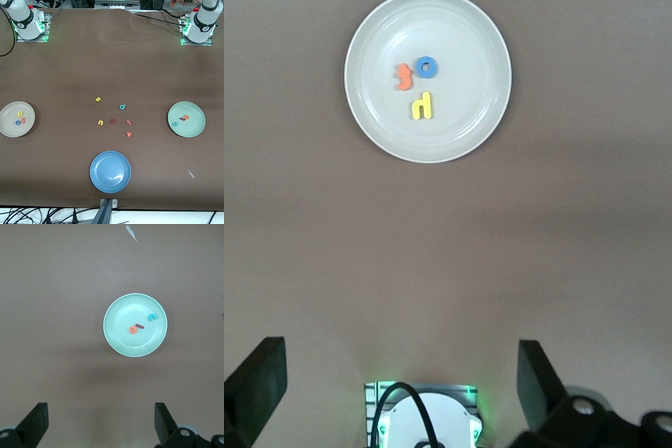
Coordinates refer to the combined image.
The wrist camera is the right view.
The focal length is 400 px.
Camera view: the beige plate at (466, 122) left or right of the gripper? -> right
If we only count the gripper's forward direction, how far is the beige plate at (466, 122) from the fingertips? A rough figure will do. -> 0.35 m
